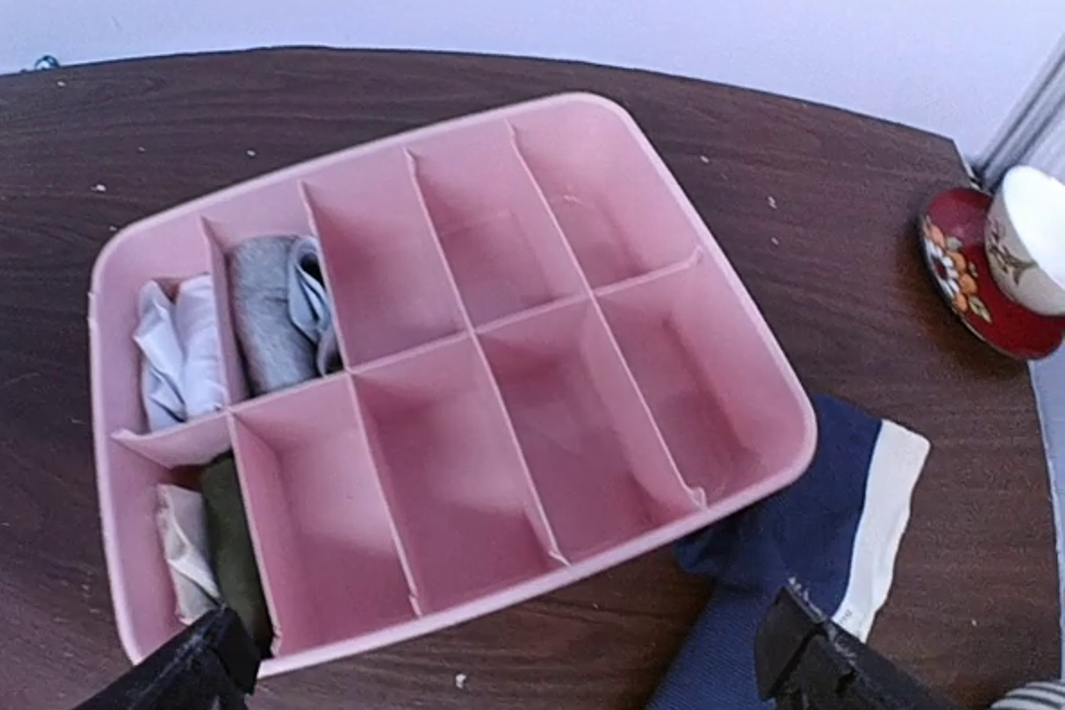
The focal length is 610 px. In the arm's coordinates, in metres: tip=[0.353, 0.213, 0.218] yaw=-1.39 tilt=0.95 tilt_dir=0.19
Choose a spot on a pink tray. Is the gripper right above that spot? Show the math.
Pink tray: at (568, 390)
Spot straight below the gripper: (514, 652)
Error right in the image ~ 0.032 m
Error up in the image ~ 0.138 m
Image right, in the arm's axes = (cos(yaw), sin(yaw)) = (cos(-1.39), sin(-1.39)) = (0.180, -0.984)
Image up, in the arm's axes = (-sin(yaw), cos(yaw)) = (0.984, 0.180)
Move = error right * image right + error up * image up = 0.032 * (0.180, -0.984) + 0.138 * (0.984, 0.180) = (0.142, -0.007) m
Goal = tip + move = (0.353, 0.213) + (0.142, -0.007) = (0.495, 0.206) m
Length of the move = sqrt(0.142**2 + (-0.007)**2) = 0.142 m
Lined up (within 0.02 m)? 0.142 >= 0.02, so no
